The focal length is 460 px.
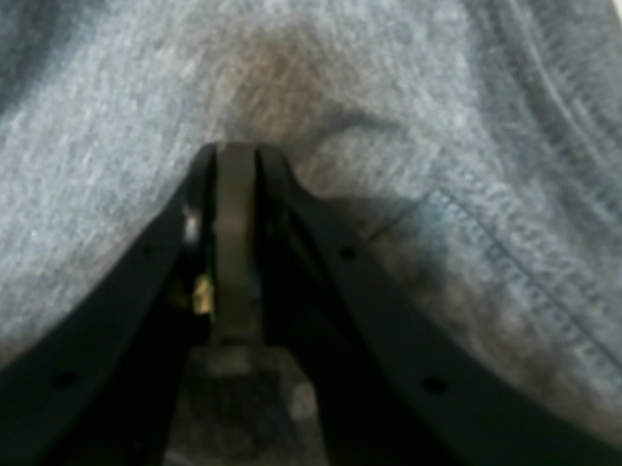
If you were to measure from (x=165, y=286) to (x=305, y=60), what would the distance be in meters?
0.059

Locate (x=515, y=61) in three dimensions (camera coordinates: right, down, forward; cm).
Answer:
(4.1, -3.5, 10.0)

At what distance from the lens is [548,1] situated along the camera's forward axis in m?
0.096

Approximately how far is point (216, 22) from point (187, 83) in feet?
0.048

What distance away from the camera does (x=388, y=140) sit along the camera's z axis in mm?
97

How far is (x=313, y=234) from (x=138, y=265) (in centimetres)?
3.1

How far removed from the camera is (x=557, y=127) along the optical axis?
97mm

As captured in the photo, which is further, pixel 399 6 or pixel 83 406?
pixel 399 6

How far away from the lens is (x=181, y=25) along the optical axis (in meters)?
0.097

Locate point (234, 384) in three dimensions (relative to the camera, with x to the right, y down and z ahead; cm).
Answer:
(-1.8, 3.4, 10.3)

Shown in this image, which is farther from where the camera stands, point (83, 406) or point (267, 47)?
point (267, 47)

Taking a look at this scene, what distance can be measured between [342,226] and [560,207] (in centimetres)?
4.6

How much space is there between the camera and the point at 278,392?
104 mm

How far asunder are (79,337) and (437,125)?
7.9cm

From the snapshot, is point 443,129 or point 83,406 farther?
point 443,129

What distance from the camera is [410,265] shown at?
0.101 meters

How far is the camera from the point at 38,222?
0.095 metres

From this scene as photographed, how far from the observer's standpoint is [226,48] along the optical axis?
0.100 meters

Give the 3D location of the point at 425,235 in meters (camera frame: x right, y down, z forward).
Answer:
(0.023, 0.000, 0.099)

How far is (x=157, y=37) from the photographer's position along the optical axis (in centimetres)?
9.7

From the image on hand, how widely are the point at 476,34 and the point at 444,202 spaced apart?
0.036 meters
